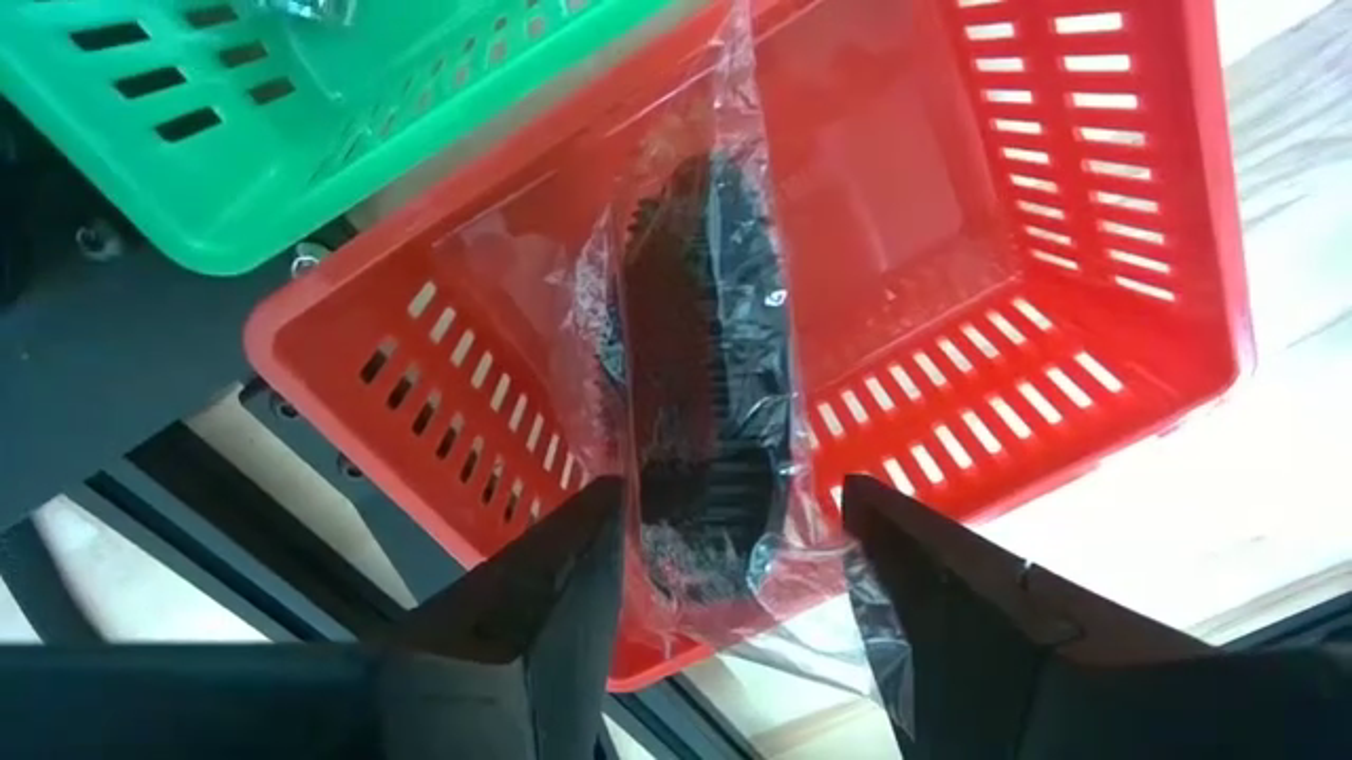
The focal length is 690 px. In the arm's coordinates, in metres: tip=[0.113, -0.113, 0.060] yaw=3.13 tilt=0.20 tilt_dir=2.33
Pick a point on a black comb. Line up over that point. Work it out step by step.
Black comb: at (708, 362)
Where the gripper would land: (743, 505)
Error right in the picture ≈ -0.007 m
Error up in the picture ≈ 0.030 m
Picture right, in the arm's axes = (cos(yaw), sin(yaw)) = (cos(3.13), sin(3.13)) = (-1.000, 0.012)
Picture up, in the arm's axes = (-sin(yaw), cos(yaw)) = (-0.012, -1.000)
Move = error right * picture right + error up * picture up = -0.007 * (-1.000, 0.012) + 0.030 * (-0.012, -1.000) = (0.007, -0.030) m
New position = tip + move = (0.113, -0.113) + (0.007, -0.030) = (0.120, -0.143) m
Distance to move = sqrt(0.007^2 + (-0.030)^2) = 0.031 m
Lined up already (within 0.02 m)? 0.031 >= 0.02, so no
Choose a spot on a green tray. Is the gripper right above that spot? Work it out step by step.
Green tray: at (256, 146)
Where the gripper would land: (743, 505)
Error right in the picture ≈ -0.078 m
Error up in the picture ≈ 0.050 m
Picture right, in the arm's axes = (cos(yaw), sin(yaw)) = (cos(3.13), sin(3.13)) = (-1.000, 0.012)
Picture up, in the arm's axes = (-sin(yaw), cos(yaw)) = (-0.012, -1.000)
Move = error right * picture right + error up * picture up = -0.078 * (-1.000, 0.012) + 0.050 * (-0.012, -1.000) = (0.077, -0.051) m
New position = tip + move = (0.113, -0.113) + (0.077, -0.051) = (0.190, -0.164) m
Distance to move = sqrt(0.077^2 + (-0.051)^2) = 0.092 m
Lined up (within 0.02 m)? 0.092 >= 0.02, so no
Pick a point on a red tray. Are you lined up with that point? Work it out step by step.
Red tray: at (1059, 275)
Where the gripper would land: (743, 505)
Error right in the picture ≈ 0.089 m
Error up in the picture ≈ 0.015 m
Picture right, in the arm's axes = (cos(yaw), sin(yaw)) = (cos(3.13), sin(3.13)) = (-1.000, 0.012)
Picture up, in the arm's axes = (-sin(yaw), cos(yaw)) = (-0.012, -1.000)
Move = error right * picture right + error up * picture up = 0.089 * (-1.000, 0.012) + 0.015 * (-0.012, -1.000) = (-0.089, -0.014) m
New position = tip + move = (0.113, -0.113) + (-0.089, -0.014) = (0.024, -0.127) m
Distance to move = sqrt((-0.089)^2 + (-0.014)^2) = 0.090 m
Lined up (within 0.02 m)? 0.090 >= 0.02, so no
